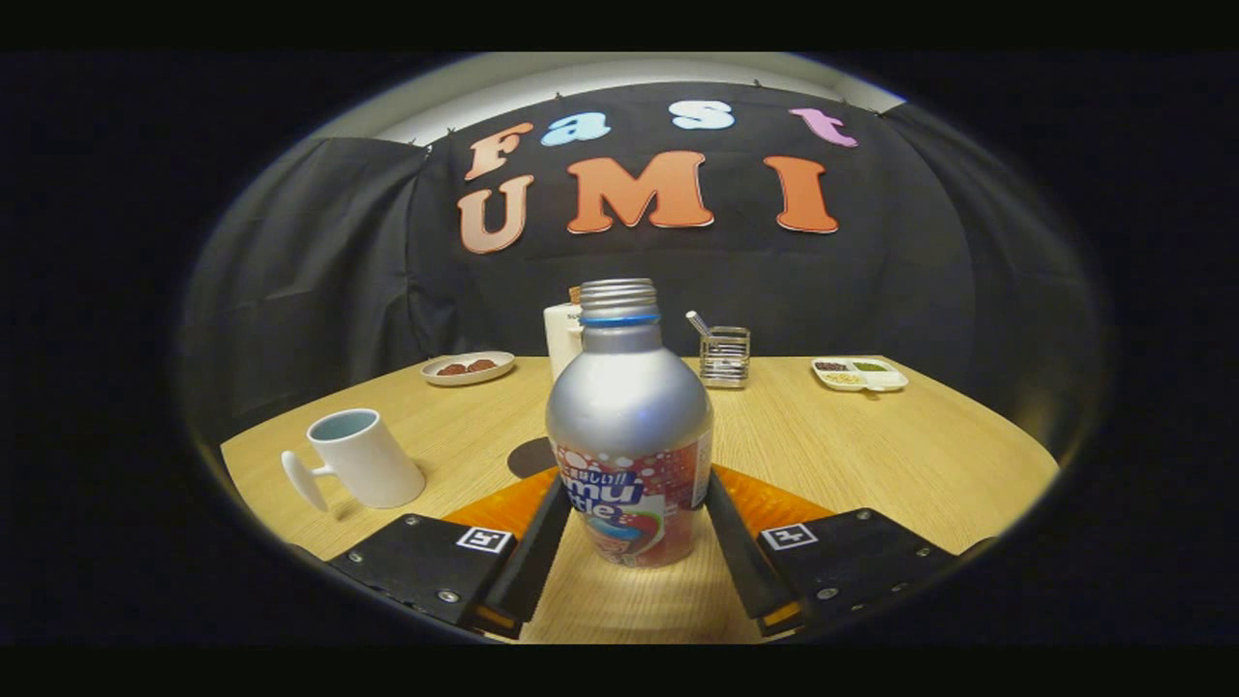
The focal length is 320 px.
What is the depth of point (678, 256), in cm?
75.2
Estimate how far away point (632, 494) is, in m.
0.109
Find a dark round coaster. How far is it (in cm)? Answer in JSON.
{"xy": [531, 455], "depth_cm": 30.3}
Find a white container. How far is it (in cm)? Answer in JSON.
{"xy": [562, 337], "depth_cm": 47.4}
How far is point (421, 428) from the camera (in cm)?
36.3
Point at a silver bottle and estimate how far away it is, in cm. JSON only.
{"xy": [630, 415], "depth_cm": 10.2}
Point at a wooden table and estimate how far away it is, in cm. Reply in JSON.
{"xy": [870, 455], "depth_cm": 23.6}
